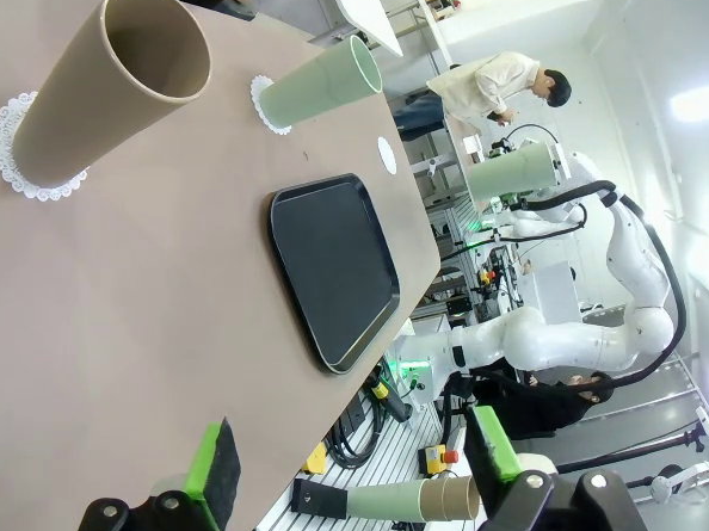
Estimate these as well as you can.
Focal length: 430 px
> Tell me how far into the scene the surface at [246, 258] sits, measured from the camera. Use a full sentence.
The distance from the camera to the surface at [246, 258] is 479 millimetres.
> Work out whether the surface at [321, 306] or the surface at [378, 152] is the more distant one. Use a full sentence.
From the camera's viewpoint, the farther of the surface at [321, 306] and the surface at [378, 152] is the surface at [378, 152].
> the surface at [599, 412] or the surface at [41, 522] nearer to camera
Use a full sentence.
Comparing the surface at [599, 412] with the surface at [41, 522], the nearer to the camera is the surface at [41, 522].
